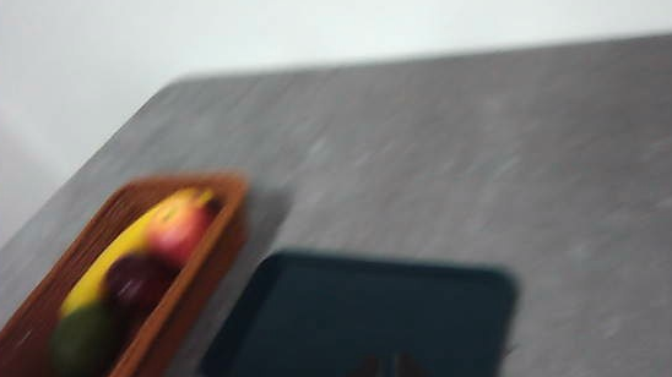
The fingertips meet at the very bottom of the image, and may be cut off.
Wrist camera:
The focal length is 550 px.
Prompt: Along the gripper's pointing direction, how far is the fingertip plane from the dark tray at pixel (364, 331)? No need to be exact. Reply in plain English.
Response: The axial distance from the jaws to the dark tray is 31 cm.

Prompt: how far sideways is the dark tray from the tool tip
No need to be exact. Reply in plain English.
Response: The lateral offset of the dark tray from the gripper fingertips is 2 cm to the left.

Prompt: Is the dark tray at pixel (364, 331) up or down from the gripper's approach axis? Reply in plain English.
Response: In the gripper's own frame, pointing straight at the dark tray at pixel (364, 331) requires the gripper to move down.

